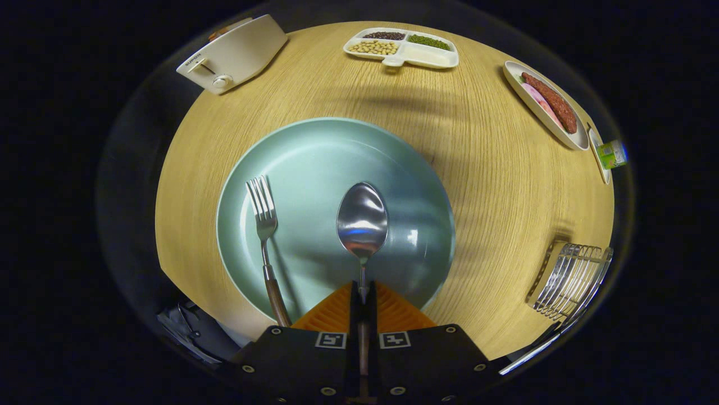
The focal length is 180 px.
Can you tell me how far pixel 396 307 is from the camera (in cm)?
10.0

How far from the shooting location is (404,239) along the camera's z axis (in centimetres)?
15.1

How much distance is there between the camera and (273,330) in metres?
0.060

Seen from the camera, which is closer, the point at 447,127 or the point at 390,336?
the point at 390,336

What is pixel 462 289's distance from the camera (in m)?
0.154

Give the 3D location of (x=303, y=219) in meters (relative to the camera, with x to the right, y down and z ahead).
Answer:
(-0.057, 0.010, 0.167)

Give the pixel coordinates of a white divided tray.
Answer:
(427,57)

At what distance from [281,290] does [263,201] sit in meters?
0.108

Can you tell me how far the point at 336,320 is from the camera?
84mm

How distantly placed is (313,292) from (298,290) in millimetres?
16

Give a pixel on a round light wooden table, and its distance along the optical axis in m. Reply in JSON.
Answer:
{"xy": [494, 185], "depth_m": 0.151}

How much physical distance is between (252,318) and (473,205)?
321 mm

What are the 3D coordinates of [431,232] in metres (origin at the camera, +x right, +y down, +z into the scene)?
(0.054, 0.021, 0.142)

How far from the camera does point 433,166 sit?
162 millimetres

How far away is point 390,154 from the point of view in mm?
146

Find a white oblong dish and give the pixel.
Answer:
(531, 98)

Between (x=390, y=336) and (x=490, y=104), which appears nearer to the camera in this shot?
(x=390, y=336)

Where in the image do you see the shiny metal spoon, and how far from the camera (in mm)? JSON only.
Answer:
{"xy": [363, 221], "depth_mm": 150}

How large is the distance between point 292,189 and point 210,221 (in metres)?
0.154

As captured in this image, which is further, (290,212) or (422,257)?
(290,212)

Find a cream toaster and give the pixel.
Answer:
(236, 54)

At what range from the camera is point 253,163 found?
15.4cm

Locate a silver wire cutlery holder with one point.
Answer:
(570, 278)
